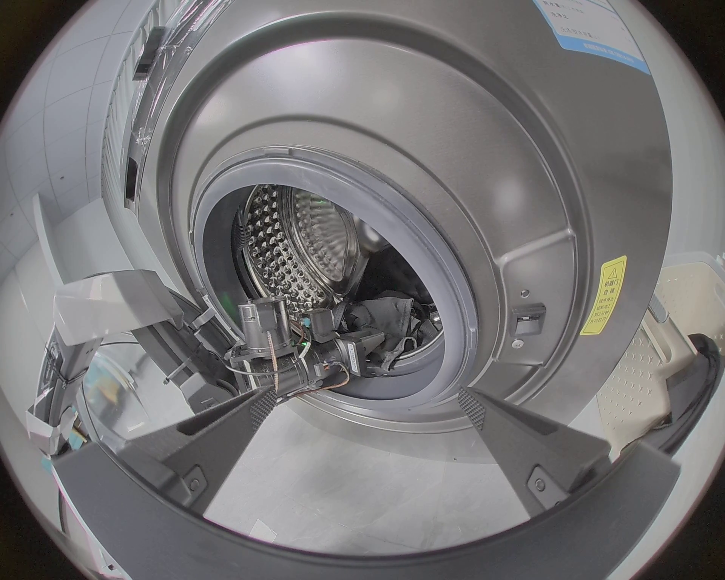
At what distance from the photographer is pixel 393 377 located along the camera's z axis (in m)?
0.263

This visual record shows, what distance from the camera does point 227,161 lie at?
0.105 metres

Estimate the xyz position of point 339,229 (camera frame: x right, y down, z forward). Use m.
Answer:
(-0.056, -0.140, 0.440)

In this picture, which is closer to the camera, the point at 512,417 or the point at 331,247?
the point at 512,417

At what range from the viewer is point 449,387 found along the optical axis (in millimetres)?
163

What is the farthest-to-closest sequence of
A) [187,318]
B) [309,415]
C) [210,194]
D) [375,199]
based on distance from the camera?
[309,415] → [187,318] → [210,194] → [375,199]

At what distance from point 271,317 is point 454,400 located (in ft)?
0.696

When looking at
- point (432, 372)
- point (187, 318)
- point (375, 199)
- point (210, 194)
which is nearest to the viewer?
point (375, 199)

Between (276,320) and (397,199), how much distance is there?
0.564 feet

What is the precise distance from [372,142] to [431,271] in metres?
0.072

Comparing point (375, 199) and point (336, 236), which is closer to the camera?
point (375, 199)

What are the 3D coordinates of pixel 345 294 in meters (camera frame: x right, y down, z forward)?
(-0.053, 0.014, 0.567)

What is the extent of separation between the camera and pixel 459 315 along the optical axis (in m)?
0.114

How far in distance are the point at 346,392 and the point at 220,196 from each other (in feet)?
0.963

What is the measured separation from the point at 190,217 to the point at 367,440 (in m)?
0.540

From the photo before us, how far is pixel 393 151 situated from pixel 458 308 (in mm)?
93

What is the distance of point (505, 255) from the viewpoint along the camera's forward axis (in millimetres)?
87

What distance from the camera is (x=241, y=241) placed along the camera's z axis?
23.6 centimetres

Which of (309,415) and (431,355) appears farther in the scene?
(309,415)

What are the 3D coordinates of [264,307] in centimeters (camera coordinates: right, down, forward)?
(-10.3, 1.9, 18.9)

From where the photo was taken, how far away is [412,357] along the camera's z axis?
26.7 cm

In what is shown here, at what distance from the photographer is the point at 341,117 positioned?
2.93 inches

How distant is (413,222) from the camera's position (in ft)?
0.305
